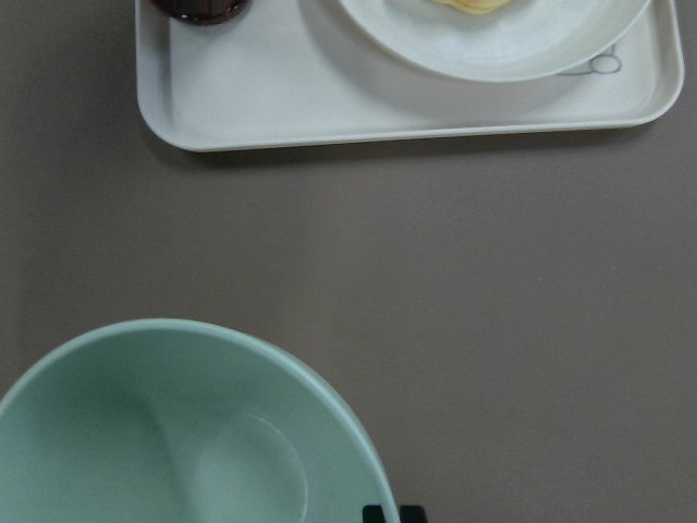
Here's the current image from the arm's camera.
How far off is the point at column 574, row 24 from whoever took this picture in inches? Roughly 11.4 in
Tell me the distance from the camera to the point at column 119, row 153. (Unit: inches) Roughly 11.3 in
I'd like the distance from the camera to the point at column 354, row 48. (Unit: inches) Roughly 11.5 in
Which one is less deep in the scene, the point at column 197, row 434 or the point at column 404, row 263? The point at column 197, row 434
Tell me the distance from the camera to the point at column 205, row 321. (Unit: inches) Roughly 10.9 in
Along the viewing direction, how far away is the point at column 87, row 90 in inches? Roughly 11.4 in
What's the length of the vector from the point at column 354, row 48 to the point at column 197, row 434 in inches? Roughly 8.8 in
